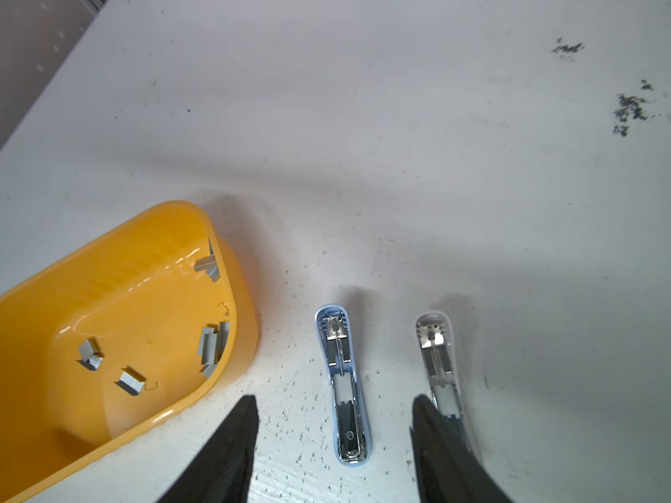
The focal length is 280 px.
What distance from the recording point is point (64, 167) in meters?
0.40

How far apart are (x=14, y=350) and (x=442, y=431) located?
38.5cm

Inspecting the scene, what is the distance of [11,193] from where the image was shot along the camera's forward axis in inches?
15.87

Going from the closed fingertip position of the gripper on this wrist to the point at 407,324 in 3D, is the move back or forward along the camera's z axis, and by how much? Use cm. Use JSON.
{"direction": "forward", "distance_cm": 14.7}

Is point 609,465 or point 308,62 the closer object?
point 609,465

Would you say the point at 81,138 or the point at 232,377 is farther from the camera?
the point at 81,138

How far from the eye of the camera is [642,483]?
0.602 feet

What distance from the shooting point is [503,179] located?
26.8cm

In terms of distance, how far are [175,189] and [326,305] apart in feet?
0.82

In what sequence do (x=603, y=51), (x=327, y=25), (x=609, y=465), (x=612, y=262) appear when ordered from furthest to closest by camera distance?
1. (x=327, y=25)
2. (x=603, y=51)
3. (x=612, y=262)
4. (x=609, y=465)

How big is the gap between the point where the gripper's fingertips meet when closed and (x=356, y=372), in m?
0.14

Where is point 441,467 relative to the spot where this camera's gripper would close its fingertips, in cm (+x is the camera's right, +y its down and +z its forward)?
(2.7, 0.0, -2.5)

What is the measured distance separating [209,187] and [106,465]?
0.27m

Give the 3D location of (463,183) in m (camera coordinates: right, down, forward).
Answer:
(0.124, -0.062, 0.274)

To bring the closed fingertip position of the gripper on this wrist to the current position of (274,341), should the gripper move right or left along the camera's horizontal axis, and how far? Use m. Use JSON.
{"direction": "left", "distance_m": 0.054}

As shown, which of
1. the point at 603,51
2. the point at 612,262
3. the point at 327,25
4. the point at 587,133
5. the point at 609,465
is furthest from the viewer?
the point at 327,25

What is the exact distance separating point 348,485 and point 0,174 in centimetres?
62.1

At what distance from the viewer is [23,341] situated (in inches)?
10.76

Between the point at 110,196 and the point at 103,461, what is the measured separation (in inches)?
10.93

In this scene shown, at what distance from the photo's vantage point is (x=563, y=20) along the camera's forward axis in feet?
1.03

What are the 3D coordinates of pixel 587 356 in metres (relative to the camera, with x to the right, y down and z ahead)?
(0.186, 0.073, 0.211)

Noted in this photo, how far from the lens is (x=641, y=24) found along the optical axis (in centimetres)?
29.4

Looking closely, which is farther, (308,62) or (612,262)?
(308,62)

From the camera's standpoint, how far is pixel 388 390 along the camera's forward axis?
22.9 centimetres

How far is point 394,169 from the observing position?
0.29 meters

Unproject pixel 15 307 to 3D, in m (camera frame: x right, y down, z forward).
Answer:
(-0.295, 0.048, 0.258)

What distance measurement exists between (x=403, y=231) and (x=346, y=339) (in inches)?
4.30
